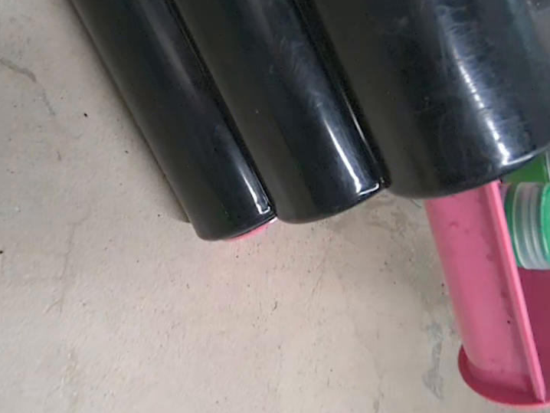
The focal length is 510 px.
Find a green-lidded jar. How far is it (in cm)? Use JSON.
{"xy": [534, 202], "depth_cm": 21.2}
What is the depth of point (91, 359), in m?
0.228
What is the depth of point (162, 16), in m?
0.222
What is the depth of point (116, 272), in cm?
24.5
